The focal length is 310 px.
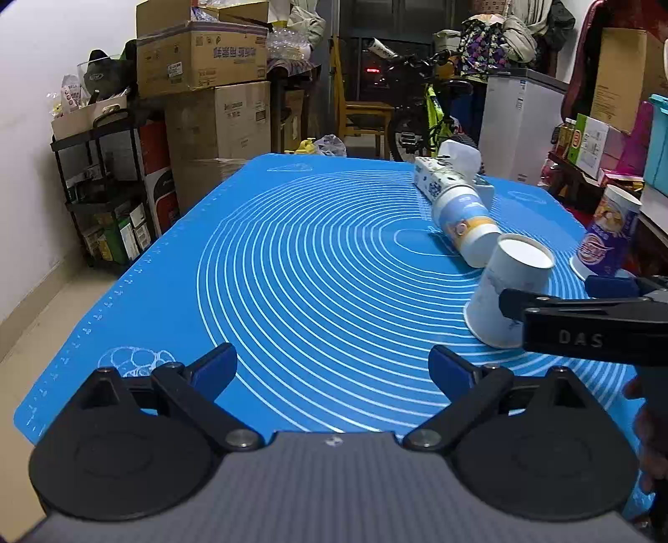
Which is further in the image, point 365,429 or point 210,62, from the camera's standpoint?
point 210,62

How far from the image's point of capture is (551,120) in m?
1.085

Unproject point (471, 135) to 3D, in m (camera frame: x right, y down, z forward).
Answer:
(0.970, -0.971, 1.911)

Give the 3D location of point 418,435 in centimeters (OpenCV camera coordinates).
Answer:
(1.9, 3.6, 6.0)

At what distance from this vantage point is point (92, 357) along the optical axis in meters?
0.196

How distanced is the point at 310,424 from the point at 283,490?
0.144 metres

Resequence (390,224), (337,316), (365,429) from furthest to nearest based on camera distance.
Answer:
(390,224) > (337,316) > (365,429)

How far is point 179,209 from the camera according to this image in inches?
44.49

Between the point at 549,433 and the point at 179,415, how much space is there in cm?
9.1

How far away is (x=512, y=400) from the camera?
0.265 ft

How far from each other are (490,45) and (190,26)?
6.041ft

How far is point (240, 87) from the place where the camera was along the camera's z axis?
911mm

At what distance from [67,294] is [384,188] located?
1209mm

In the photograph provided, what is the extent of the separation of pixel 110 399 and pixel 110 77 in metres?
1.148

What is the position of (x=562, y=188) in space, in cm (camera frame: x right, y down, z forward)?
(96.9, -35.8, 103.0)

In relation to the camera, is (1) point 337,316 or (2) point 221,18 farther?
(2) point 221,18

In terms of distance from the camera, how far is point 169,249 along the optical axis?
1.082 ft

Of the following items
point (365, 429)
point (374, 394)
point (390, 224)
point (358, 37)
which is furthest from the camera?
point (358, 37)

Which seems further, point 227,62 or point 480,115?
point 480,115

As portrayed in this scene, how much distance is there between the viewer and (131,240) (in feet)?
3.115

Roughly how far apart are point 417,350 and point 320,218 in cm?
23.2

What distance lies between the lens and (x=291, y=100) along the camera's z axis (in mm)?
1450

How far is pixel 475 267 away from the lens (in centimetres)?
31.3
